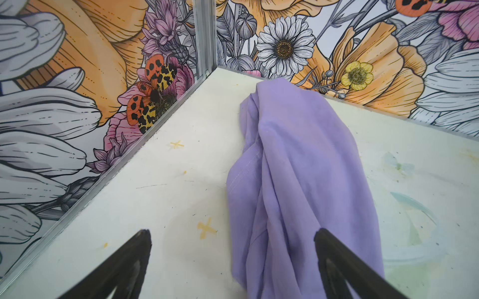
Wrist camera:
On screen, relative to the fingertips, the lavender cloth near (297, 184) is higher.
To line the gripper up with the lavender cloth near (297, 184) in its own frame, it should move 7.3cm right and 3.5cm down.
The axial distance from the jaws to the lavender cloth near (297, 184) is 8.8cm.
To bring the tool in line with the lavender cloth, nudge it right.
